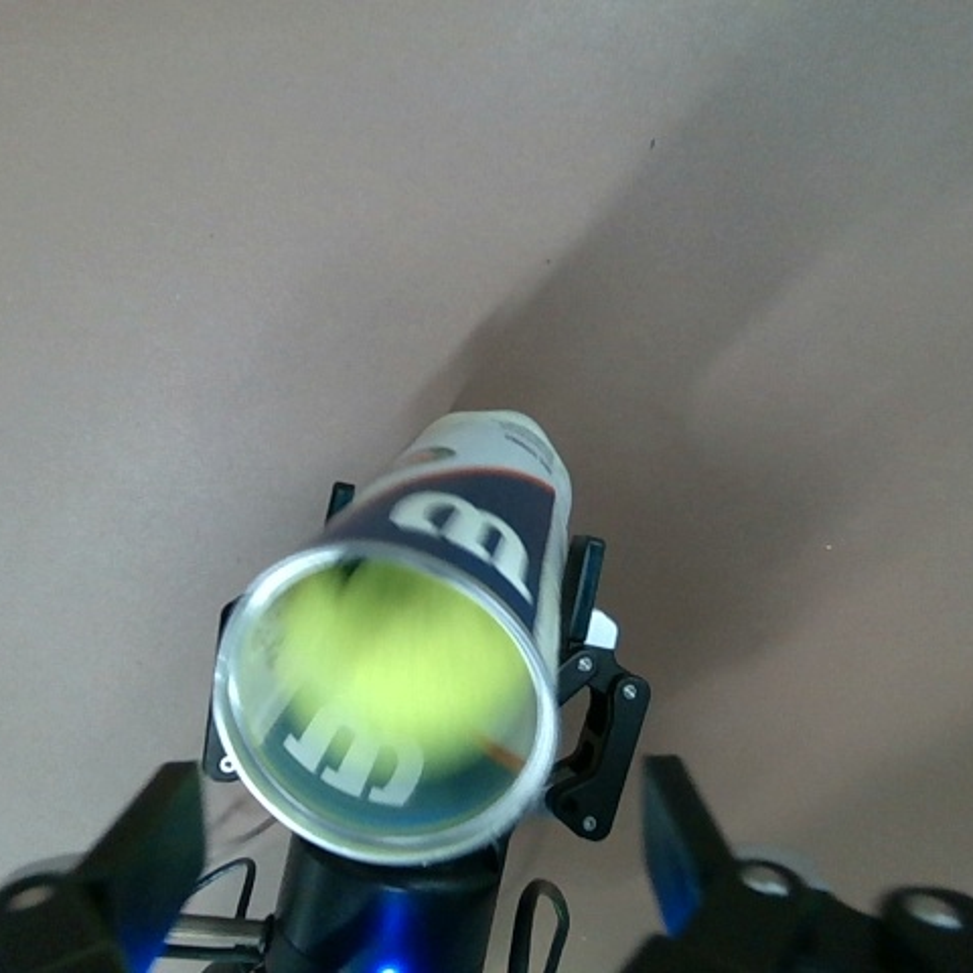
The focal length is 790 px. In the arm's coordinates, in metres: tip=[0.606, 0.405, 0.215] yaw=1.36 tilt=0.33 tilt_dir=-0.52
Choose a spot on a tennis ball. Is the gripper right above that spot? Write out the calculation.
Tennis ball: pixel (384, 643)
Where the gripper would land: (425, 775)
Gap right in the image ≈ -0.013 m
Gap up in the image ≈ 0.014 m
Image right, in the arm's axes = (cos(yaw), sin(yaw)) = (cos(1.36), sin(1.36)) = (0.209, 0.978)
Image up, in the arm's axes = (-sin(yaw), cos(yaw)) = (-0.978, 0.209)
Move = gap right × image right + gap up × image up = -0.013 × (0.209, 0.978) + 0.014 × (-0.978, 0.209) = (-0.016, -0.010) m
Target = tip + move = (0.606, 0.405) + (-0.016, -0.010) = (0.590, 0.395) m
Distance to move = √((-0.016)² + (-0.010)²) = 0.019 m
Lined up (within 0.02 m)? 0.019 < 0.02, so yes
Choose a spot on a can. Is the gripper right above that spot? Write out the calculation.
Can: pixel (469, 511)
Where the gripper would land: (425, 775)
Gap right in the image ≈ 0.006 m
Gap up in the image ≈ 0.041 m
Image right, in the arm's axes = (cos(yaw), sin(yaw)) = (cos(1.36), sin(1.36)) = (0.209, 0.978)
Image up, in the arm's axes = (-sin(yaw), cos(yaw)) = (-0.978, 0.209)
Move = gap right × image right + gap up × image up = 0.006 × (0.209, 0.978) + 0.041 × (-0.978, 0.209) = (-0.039, 0.014) m
Target = tip + move = (0.606, 0.405) + (-0.039, 0.014) = (0.567, 0.419) m
Distance to move = √((-0.039)² + 0.014²) = 0.041 m
Lined up (within 0.02 m)? 0.041 ≥ 0.02, so no
